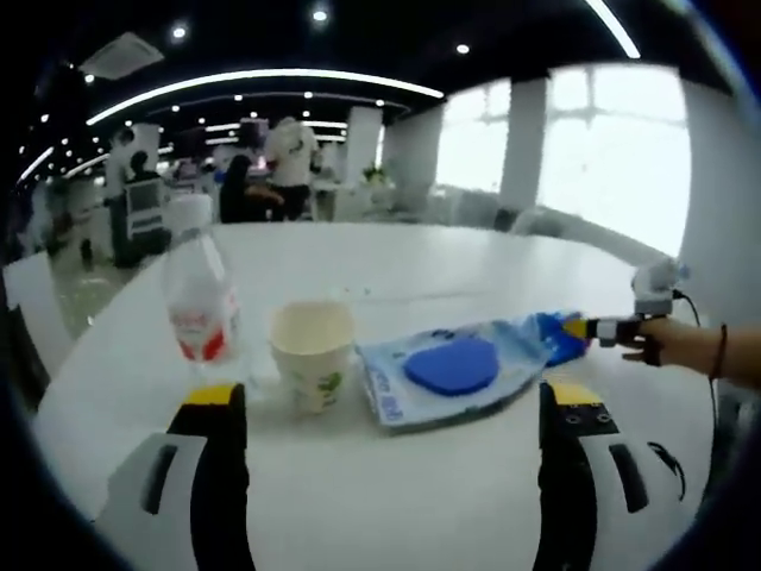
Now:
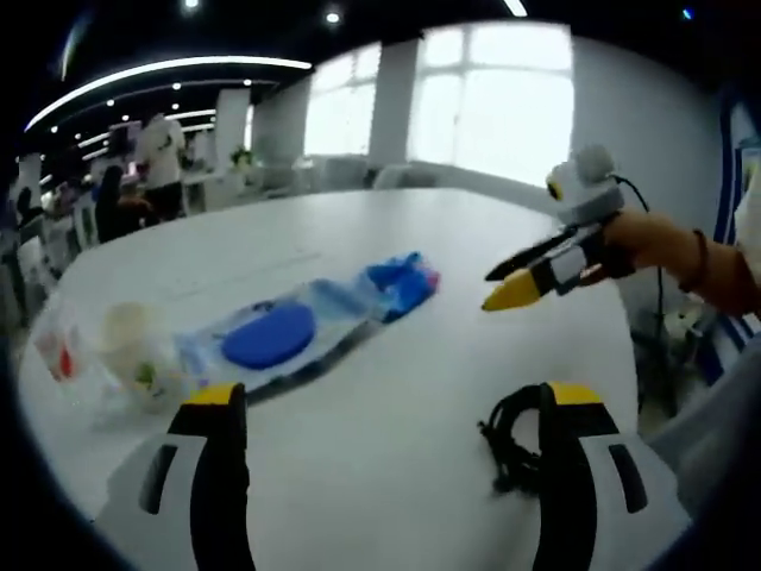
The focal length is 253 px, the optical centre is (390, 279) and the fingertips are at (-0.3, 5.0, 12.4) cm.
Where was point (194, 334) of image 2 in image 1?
[372, 349]
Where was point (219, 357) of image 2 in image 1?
[403, 377]
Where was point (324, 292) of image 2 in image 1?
[503, 332]
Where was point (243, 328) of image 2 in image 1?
[425, 353]
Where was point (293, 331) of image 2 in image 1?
[480, 365]
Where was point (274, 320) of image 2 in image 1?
[458, 350]
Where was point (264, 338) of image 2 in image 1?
[451, 366]
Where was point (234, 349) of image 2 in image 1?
[420, 371]
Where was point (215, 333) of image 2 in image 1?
[396, 352]
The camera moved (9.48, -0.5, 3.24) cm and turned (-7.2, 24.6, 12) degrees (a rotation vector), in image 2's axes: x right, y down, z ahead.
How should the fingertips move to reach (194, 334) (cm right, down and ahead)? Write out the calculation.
In image 1: (372, 349)
Lens distortion: too large to triangulate
Depth by eye ≈ 20.9 cm
Right of the camera ≈ -21.4 cm
Down from the camera ≈ 6.1 cm
From the fingertips = (right, down, depth) - fingertips = (-21.4, 6.1, 20.9) - (-0.3, 5.0, 12.4) = (-21.1, 1.1, 8.5) cm
If I closed now, would that point be between the fingertips? no
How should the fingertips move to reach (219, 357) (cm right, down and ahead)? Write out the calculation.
In image 1: (403, 377)
Lens distortion: too large to triangulate
Depth by eye ≈ 19.5 cm
Right of the camera ≈ -16.6 cm
Down from the camera ≈ 7.6 cm
From the fingertips = (right, down, depth) - fingertips = (-16.6, 7.6, 19.5) - (-0.3, 5.0, 12.4) = (-16.3, 2.6, 7.1) cm
If I closed now, would that point be between the fingertips? no
